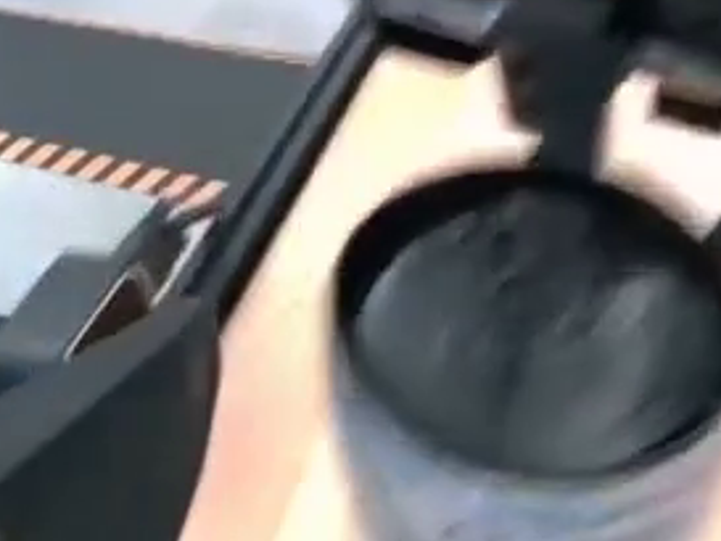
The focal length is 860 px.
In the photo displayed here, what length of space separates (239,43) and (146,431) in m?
1.70

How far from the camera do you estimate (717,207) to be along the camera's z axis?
1.095 feet

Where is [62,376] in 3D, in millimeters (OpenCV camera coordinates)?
(-28, 10, 85)

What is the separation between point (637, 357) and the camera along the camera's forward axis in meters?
0.10

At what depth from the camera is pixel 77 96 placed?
5.233 ft

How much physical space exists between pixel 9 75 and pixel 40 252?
55.3 centimetres

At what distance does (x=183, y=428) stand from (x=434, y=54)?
16.3 cm

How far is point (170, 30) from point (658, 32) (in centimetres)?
172.0

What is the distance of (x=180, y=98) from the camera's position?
1559 mm

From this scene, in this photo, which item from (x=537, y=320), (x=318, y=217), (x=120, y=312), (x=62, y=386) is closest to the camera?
(x=62, y=386)

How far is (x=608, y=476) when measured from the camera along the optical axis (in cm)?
9.6

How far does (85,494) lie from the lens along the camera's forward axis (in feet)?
0.26

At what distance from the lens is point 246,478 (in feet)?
0.89

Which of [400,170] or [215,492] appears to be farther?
[400,170]

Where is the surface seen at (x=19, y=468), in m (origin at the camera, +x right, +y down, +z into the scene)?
(-0.026, 0.015, 0.068)

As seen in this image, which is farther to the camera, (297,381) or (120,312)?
(297,381)

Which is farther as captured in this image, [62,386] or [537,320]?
[537,320]

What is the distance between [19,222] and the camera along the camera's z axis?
52.75 inches

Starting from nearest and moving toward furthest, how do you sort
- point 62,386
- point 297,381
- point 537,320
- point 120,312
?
point 62,386
point 537,320
point 120,312
point 297,381

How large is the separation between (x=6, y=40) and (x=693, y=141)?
1695 millimetres

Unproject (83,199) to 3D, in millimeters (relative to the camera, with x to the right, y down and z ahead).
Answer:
(-428, -114, 1367)

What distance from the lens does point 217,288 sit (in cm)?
32.3
